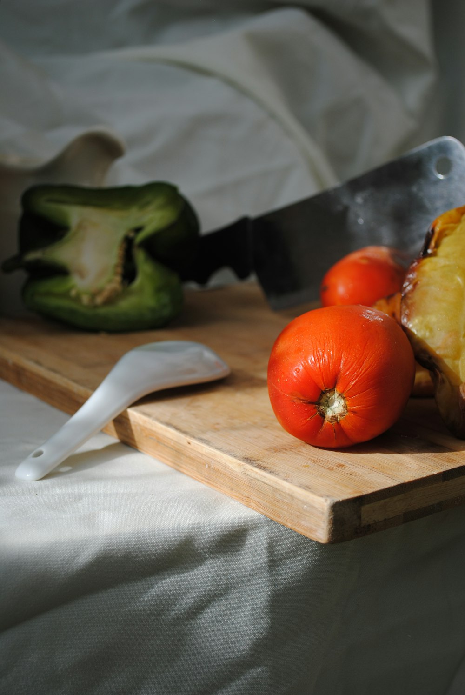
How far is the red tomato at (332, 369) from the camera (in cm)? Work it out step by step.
Endpoints: (267, 377), (414, 377)
Physical size ≈ 9.0 cm
Size in the image = 414 − 267 = 147 px
Focal length ≈ 660 px
Distance = focal length × physical size ÷ size in the image = 660 × 9.0 ÷ 147 = 40.4 cm
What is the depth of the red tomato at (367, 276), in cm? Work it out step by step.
Endpoints: (321, 305), (399, 264)
Physical size ≈ 8.4 cm
Size in the image = √((399 − 321)² + (305 − 264)²) = 88 px
Distance = focal length × physical size ÷ size in the image = 660 × 8.4 ÷ 88 = 63.0 cm
